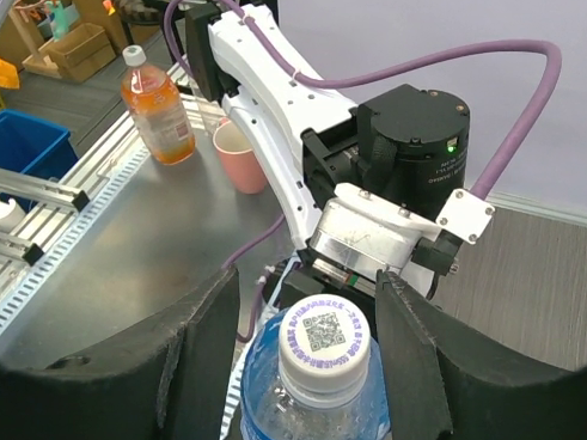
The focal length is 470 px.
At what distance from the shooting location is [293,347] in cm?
14.2

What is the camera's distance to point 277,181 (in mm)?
525

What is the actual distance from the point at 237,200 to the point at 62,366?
71.4 centimetres

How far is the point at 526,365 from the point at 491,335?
57.3 centimetres

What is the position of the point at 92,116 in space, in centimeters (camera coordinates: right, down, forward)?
(-97.6, -50.4, 231.3)

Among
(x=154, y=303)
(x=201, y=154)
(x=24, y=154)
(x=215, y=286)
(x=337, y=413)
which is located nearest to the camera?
(x=215, y=286)

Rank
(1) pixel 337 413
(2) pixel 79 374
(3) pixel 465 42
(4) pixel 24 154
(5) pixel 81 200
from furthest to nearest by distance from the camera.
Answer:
(4) pixel 24 154
(5) pixel 81 200
(3) pixel 465 42
(1) pixel 337 413
(2) pixel 79 374

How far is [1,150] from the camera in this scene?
5.452 ft

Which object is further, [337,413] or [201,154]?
[201,154]

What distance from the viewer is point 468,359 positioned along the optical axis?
0.076 m

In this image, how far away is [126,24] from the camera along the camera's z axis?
1743mm

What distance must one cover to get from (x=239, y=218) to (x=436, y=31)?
0.400 m

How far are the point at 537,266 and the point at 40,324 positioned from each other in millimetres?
710

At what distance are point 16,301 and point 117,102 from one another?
6.112 ft

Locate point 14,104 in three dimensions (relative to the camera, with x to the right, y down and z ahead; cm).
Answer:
(-143.3, -59.5, 245.6)

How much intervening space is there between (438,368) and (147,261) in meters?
0.695

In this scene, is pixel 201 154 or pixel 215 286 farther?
pixel 201 154

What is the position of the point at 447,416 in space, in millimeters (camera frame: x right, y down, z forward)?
(23, 29, 69)

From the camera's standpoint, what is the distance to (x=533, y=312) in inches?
23.57

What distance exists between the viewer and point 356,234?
0.197 meters

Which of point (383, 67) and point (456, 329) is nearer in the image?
point (456, 329)

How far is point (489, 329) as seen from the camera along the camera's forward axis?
0.592 m

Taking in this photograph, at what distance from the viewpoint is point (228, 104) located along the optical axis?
1.727ft
